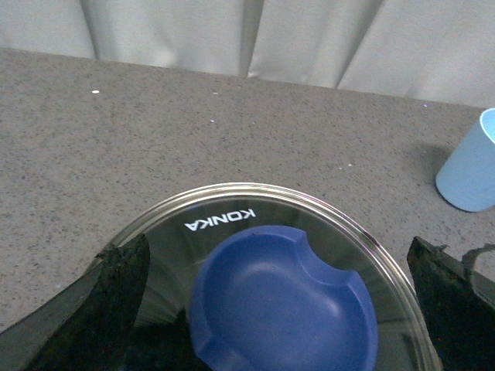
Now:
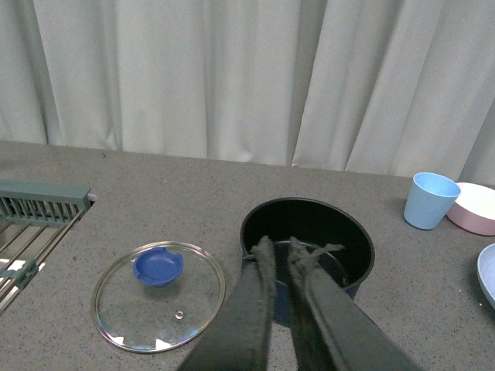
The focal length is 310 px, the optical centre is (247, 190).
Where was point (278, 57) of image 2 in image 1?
out of view
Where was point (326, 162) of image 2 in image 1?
[309, 72]
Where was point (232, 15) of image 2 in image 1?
out of view
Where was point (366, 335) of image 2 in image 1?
on the gripper
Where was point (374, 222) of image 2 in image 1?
[387, 198]
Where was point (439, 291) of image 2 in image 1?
out of view
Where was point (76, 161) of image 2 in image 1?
out of view
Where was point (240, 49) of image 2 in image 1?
out of view
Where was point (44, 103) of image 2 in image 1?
out of view
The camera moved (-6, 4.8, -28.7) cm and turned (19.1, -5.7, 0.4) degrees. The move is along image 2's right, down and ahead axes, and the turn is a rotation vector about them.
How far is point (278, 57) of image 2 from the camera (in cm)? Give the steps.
Match in image 1: out of view, so can't triangulate
Depth ≈ 57.9 cm
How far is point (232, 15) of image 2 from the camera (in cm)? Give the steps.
Match in image 1: out of view, so can't triangulate
Depth ≈ 56.1 cm
